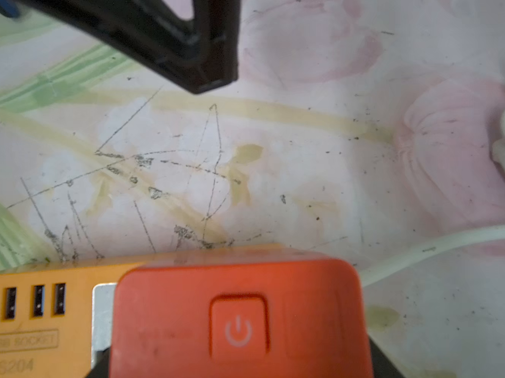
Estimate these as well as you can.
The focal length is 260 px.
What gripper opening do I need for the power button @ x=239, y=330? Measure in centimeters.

Roughly 1.2 centimeters

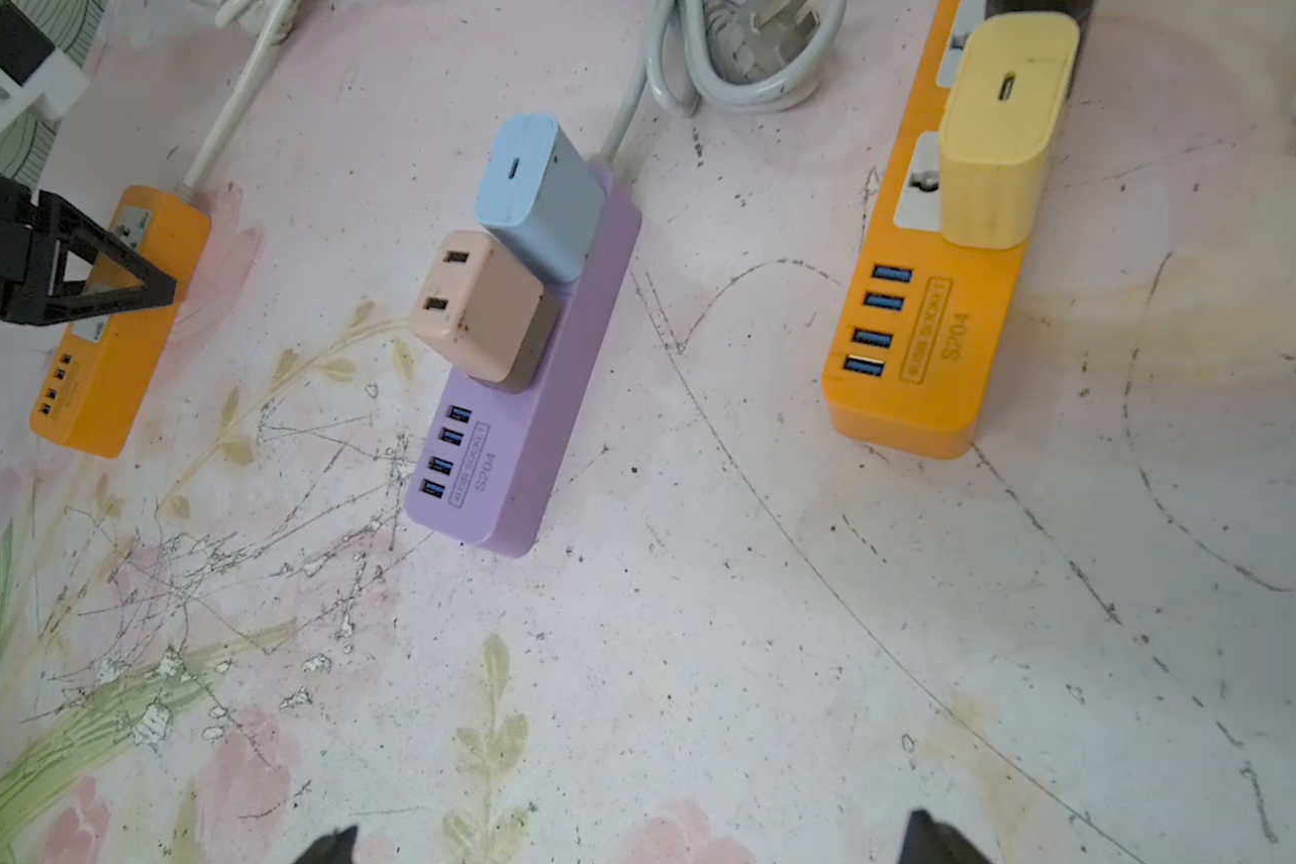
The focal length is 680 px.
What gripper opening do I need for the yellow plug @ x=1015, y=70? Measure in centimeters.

Roughly 2.9 centimeters

